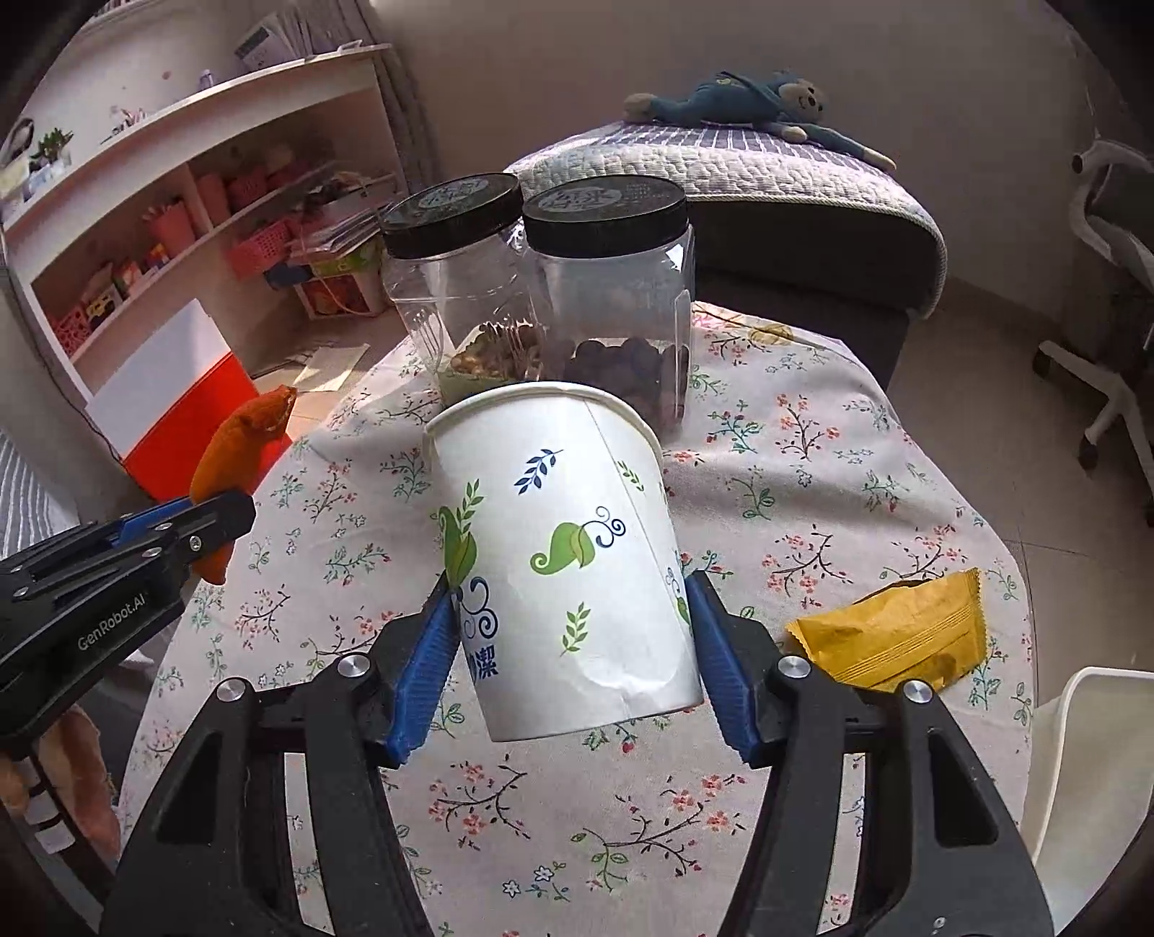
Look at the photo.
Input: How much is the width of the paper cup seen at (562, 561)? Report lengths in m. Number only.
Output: 0.055
